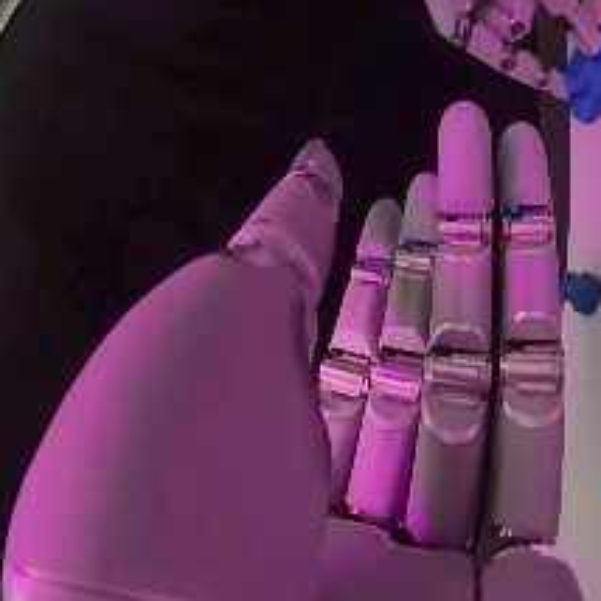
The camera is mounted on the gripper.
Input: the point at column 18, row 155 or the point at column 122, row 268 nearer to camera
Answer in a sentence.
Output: The point at column 122, row 268 sits closer.
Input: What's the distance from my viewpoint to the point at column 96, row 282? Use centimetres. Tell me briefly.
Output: 65.0cm.
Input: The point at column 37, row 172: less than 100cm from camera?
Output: Yes.
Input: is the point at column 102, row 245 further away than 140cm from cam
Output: No.
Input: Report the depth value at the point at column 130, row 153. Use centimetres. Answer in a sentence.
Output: Its depth is about 68.8cm.
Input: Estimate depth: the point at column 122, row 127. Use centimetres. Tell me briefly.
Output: Looks like 70.3cm.
